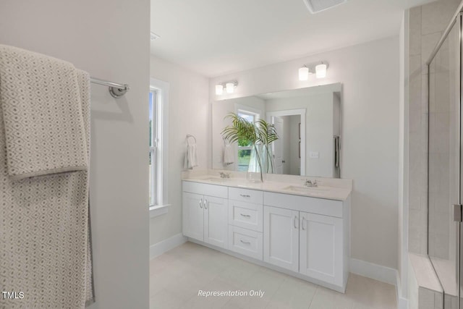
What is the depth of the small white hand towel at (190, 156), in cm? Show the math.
Opposite edges: (190, 144), (190, 169)
Actual span ≈ 35.0 cm
Span in pixels = 169 - 144 = 25 px
Focal length ≈ 220 px
Depth = focal length * actual span / span in pixels = 220 * 35.0 / 25 = 308.0 cm
